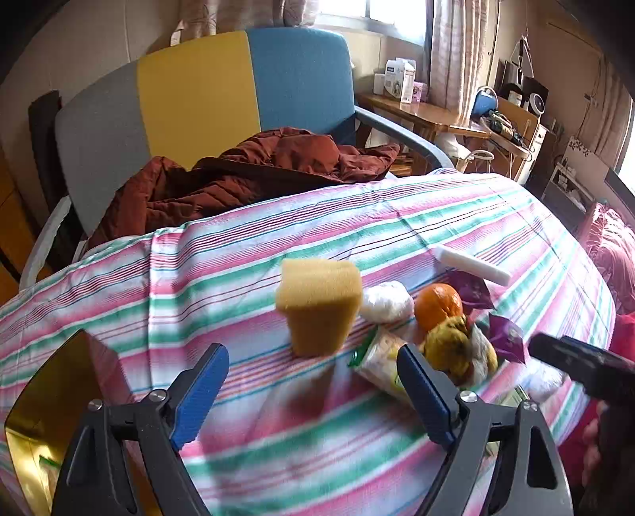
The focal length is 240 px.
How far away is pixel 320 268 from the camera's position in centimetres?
17.5

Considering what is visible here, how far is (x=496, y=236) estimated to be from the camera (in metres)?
0.329

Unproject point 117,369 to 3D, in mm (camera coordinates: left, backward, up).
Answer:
(199, -177, -94)

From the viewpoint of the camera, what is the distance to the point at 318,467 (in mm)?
146

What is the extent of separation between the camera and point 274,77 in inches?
23.55

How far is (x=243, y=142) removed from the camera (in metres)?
0.437

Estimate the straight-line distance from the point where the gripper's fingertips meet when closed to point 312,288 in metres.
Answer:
0.040

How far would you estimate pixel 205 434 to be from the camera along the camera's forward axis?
16.2 centimetres

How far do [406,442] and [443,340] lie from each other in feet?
0.302

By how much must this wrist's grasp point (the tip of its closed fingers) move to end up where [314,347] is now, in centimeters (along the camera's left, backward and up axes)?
(-0.3, -6.2, -2.2)

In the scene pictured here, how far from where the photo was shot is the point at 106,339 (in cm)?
20.0

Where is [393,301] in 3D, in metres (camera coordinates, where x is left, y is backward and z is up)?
(-0.070, -0.202, -0.021)

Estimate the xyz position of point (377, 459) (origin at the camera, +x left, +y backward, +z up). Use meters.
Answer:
(-0.052, -0.150, -0.145)

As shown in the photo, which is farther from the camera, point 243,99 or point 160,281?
point 243,99

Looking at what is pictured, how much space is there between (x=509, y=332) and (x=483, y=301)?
0.157 feet

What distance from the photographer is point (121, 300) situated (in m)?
0.233

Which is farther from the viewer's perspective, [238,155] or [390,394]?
[238,155]

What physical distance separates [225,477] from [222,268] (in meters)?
0.218

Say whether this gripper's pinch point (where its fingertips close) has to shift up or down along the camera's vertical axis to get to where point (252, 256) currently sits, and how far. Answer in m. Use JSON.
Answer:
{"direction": "up", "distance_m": 0.059}

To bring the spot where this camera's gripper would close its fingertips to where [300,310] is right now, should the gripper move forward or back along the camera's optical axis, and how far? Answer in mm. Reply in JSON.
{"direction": "forward", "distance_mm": 24}

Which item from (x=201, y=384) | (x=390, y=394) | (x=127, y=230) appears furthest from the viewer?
(x=127, y=230)

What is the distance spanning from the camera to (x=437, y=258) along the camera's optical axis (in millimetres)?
250

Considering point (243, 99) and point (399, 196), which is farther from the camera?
point (243, 99)

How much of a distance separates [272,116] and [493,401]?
89.5cm

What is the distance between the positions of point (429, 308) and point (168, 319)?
0.871ft

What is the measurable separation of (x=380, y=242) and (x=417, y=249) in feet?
0.168

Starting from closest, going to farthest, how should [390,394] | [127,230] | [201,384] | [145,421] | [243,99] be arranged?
[145,421], [201,384], [390,394], [127,230], [243,99]
